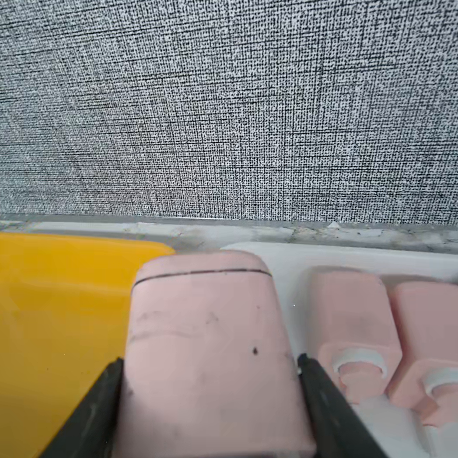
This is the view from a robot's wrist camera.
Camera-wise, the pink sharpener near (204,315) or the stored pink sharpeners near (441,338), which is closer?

The pink sharpener is the nearer one.

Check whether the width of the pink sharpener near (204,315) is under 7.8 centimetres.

yes

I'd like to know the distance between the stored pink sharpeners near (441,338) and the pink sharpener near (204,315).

They're about 20.3 centimetres apart.

